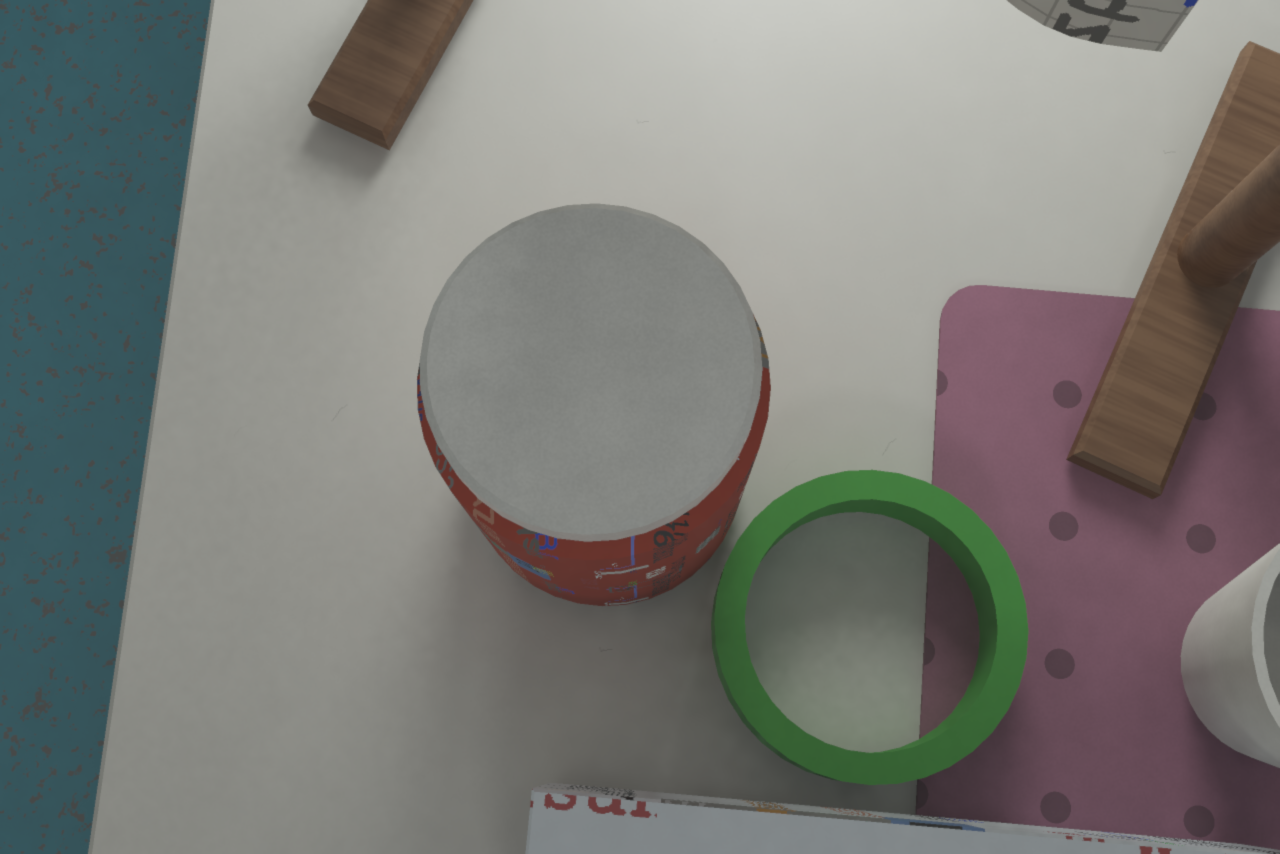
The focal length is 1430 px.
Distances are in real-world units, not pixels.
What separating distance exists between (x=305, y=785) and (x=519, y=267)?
0.199 m

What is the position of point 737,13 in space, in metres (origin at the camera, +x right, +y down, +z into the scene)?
(0.034, -0.146, 0.506)

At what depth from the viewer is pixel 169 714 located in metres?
0.453

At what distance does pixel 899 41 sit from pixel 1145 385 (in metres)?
0.147

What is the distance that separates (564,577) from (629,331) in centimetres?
8.3

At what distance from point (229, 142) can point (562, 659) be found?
0.212 m

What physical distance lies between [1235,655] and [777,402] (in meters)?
0.161

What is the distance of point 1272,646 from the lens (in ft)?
1.473

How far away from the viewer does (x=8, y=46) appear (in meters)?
1.193

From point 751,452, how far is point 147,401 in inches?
34.58

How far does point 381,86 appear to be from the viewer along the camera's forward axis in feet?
1.590

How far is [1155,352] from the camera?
46.2 centimetres

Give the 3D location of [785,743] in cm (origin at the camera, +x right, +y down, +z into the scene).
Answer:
(4.3, 9.4, 42.4)

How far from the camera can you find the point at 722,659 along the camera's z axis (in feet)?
1.409

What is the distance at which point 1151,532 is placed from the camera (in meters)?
0.461

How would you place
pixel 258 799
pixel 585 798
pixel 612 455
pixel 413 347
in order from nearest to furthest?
pixel 612 455 → pixel 585 798 → pixel 258 799 → pixel 413 347

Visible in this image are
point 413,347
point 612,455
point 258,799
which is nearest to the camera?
point 612,455

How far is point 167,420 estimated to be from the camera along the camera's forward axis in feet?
1.555

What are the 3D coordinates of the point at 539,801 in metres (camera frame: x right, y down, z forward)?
(-0.026, 0.097, 0.371)

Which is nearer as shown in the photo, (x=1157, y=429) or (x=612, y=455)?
(x=612, y=455)

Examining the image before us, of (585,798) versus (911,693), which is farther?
(911,693)

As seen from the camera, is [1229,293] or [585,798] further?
[1229,293]

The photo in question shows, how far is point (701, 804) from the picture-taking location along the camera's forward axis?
371 mm
